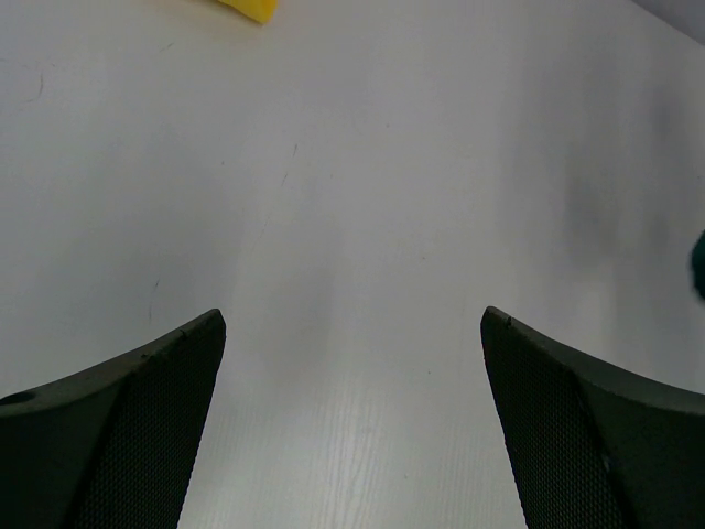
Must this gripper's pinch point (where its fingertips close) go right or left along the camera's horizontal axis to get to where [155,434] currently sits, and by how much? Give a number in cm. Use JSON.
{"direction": "left", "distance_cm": 4.5}

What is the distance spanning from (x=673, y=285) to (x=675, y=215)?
8.9 cm

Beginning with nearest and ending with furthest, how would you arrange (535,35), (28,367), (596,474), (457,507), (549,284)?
(596,474) < (28,367) < (457,507) < (549,284) < (535,35)

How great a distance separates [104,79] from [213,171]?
0.086 metres

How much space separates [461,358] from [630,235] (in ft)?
0.876

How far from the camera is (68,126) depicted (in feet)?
0.845

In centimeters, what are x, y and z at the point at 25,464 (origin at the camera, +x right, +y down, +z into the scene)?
(-4.8, 2.9, 6.2)

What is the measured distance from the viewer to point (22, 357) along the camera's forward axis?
225 mm

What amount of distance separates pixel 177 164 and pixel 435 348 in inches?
8.59

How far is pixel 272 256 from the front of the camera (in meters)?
0.286

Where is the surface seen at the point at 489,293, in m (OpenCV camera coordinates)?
(0.110, 0.022, 0.352)

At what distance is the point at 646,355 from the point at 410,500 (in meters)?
0.289

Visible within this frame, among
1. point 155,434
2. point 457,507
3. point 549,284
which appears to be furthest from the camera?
point 549,284

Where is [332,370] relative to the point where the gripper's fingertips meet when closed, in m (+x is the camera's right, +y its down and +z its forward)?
(-0.013, 0.051, 0.135)

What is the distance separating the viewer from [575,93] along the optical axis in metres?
0.470

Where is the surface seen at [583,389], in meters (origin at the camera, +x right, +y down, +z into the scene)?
(0.045, 0.024, 0.084)

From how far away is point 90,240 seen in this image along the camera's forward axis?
0.248 metres

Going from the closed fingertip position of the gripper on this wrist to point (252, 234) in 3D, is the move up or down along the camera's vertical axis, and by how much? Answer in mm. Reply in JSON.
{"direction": "up", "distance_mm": 39}

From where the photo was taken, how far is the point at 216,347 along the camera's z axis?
14.3 cm

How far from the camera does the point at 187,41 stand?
0.300 metres

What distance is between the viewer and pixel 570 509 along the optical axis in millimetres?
90

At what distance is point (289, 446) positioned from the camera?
0.866 feet

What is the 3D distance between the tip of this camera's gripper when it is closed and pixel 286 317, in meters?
0.139

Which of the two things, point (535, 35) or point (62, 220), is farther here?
point (535, 35)

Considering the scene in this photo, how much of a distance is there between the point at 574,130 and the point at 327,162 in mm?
294

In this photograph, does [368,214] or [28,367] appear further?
[368,214]

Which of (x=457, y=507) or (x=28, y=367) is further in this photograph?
(x=457, y=507)
